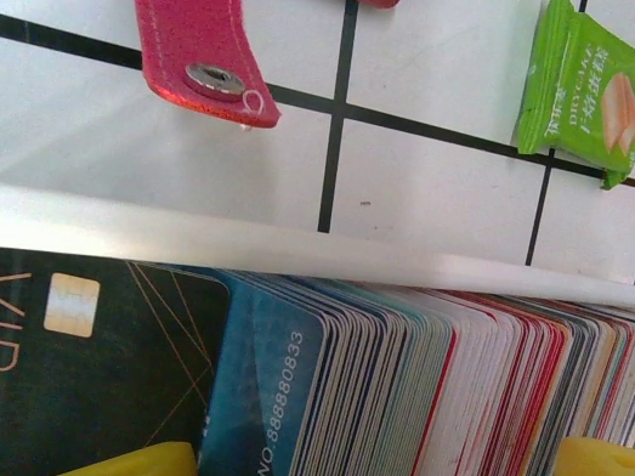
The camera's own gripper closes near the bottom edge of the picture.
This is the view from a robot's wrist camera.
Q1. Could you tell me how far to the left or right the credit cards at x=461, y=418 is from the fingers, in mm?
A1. right: 19

